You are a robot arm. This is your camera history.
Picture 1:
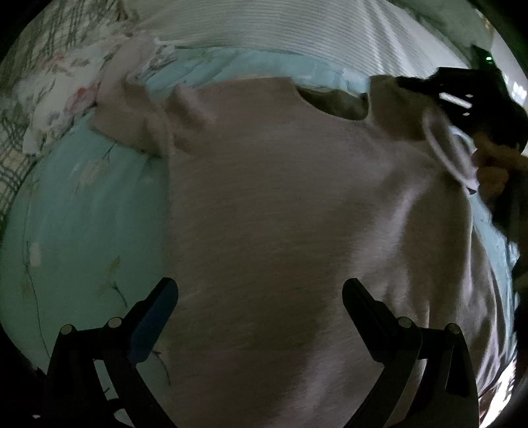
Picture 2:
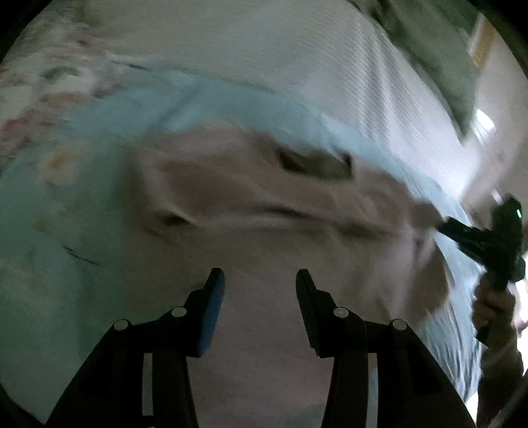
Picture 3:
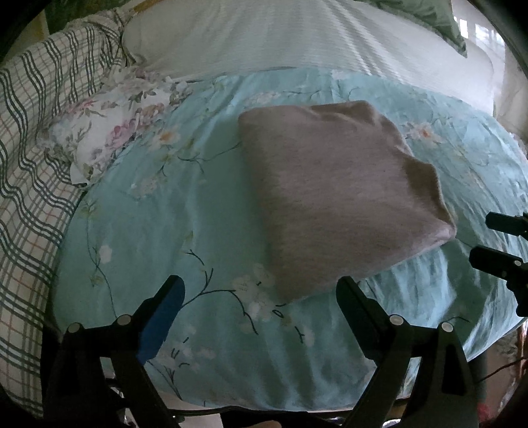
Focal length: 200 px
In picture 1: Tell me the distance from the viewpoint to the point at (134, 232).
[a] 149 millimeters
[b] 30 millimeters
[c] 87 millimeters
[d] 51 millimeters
a

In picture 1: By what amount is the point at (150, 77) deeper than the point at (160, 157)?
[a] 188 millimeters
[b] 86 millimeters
b

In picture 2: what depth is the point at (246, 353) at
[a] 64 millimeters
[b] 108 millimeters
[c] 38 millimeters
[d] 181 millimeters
b

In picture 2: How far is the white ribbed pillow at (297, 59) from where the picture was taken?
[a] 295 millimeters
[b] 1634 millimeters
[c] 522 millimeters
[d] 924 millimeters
a

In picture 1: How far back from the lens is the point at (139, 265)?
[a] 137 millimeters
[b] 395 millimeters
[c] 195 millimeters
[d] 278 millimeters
a

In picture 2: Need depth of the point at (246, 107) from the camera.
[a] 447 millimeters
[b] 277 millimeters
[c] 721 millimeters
b

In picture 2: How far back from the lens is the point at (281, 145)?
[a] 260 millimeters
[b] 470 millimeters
a

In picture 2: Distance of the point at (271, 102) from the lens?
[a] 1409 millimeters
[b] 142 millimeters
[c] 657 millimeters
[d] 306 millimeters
d

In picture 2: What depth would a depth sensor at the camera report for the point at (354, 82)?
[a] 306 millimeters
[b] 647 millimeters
a

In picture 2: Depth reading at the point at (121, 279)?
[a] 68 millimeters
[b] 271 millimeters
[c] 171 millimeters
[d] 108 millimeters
d

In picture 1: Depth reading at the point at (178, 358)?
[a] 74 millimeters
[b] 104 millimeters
b

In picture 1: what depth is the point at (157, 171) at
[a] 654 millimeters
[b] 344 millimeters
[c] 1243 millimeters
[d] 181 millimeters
d

